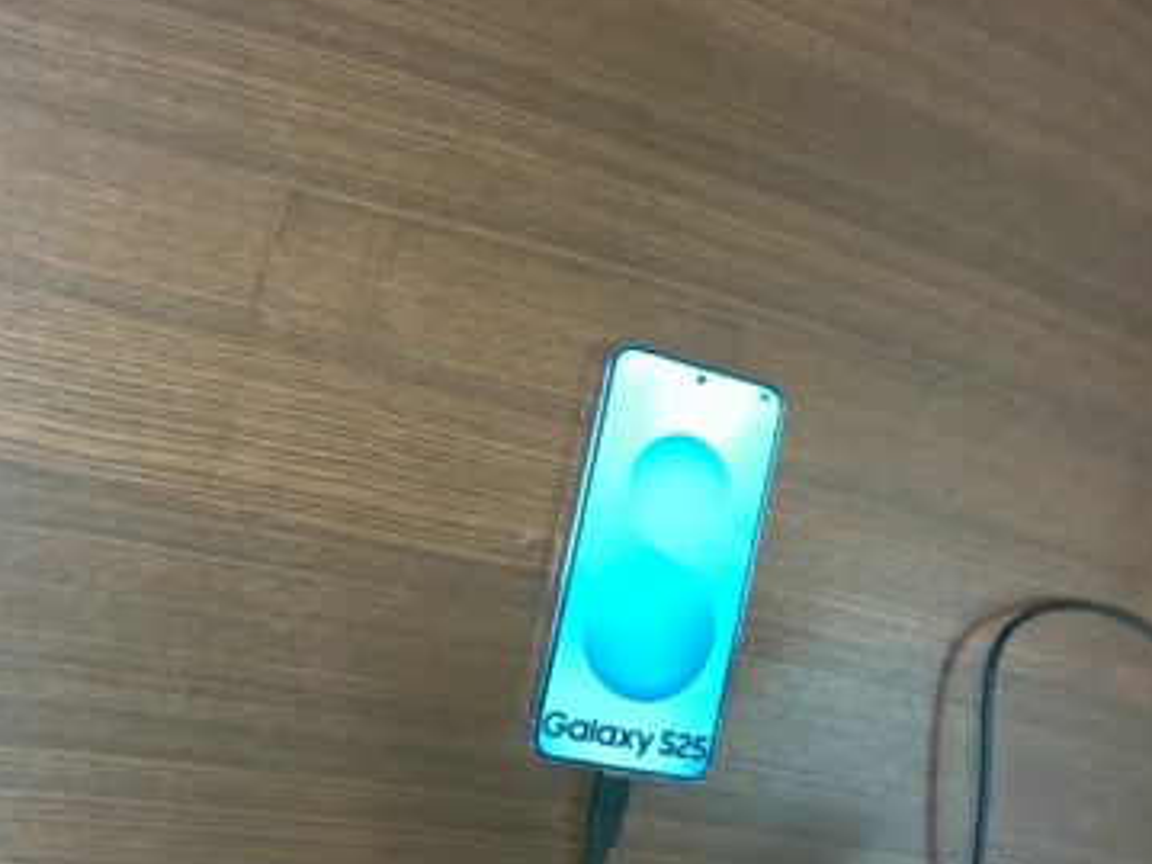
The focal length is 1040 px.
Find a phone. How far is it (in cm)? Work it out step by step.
Position in the image: (681, 454)
Edges: (618, 769), (700, 366)
Size in pixels = sqrt((700 - 618)^2 + (769 - 366)^2) = 411 px
True size ≈ 14.5 cm
Distance from the camera = focal length * true size / size in pixels = 1040 * 14.5 / 411 = 36.7 cm
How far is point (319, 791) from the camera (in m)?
0.341
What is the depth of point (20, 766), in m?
0.313
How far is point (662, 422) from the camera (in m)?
0.366
